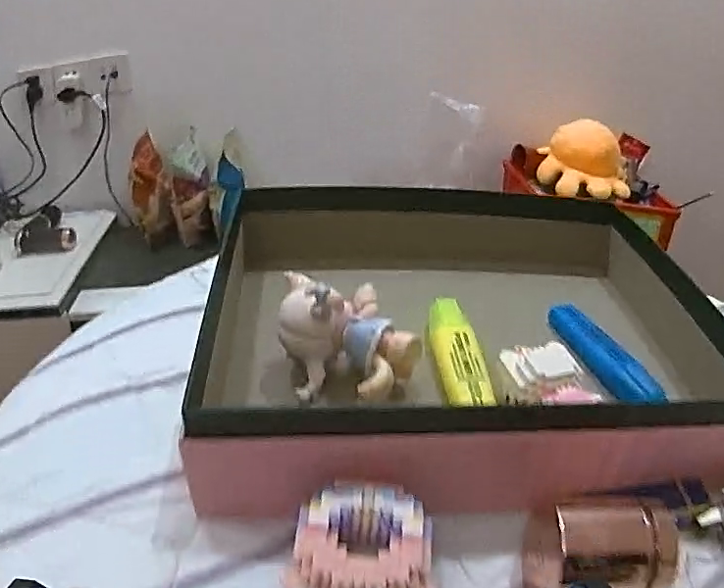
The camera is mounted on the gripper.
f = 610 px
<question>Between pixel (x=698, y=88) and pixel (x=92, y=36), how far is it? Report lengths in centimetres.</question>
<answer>130.9 centimetres</answer>
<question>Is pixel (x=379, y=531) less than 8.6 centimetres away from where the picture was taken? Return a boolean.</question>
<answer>False</answer>
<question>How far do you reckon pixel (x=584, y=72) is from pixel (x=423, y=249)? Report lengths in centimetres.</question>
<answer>97.2 centimetres</answer>
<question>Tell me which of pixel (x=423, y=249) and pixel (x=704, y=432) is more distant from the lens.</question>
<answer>Pixel (x=423, y=249)</answer>
